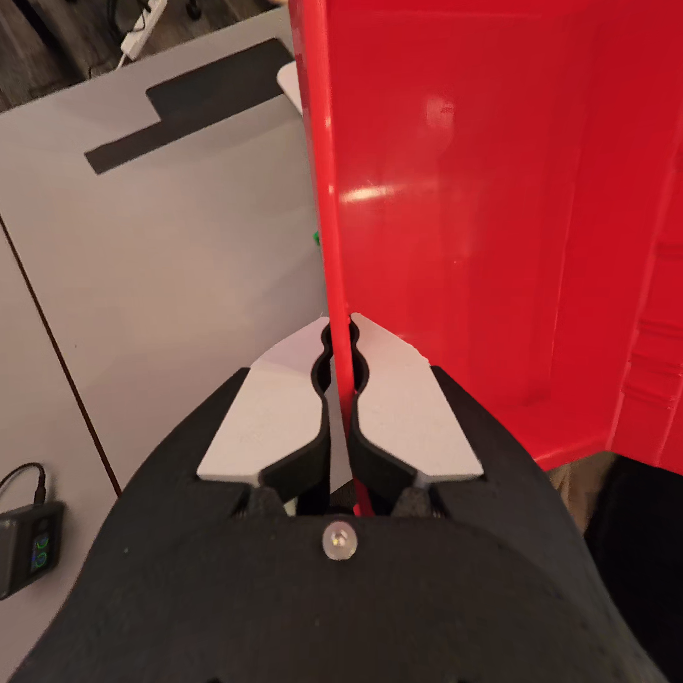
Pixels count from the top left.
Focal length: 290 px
Between the surface at (41, 448) and the surface at (589, 404), the one that comes first in depth is the surface at (589, 404).
The straight-line distance between the surface at (448, 353) and the surface at (173, 301) is 37.4 cm.
Between the surface at (448, 353) and the surface at (173, 301), the nearer to the camera turns out to be the surface at (448, 353).
The straight-line distance between the surface at (589, 404) and the surface at (15, 521) is 54.3 cm.
From where the picture was taken, the surface at (154, 418) is about 36.8 cm away.
The distance from the camera to the surface at (15, 521) is 29.4 cm.
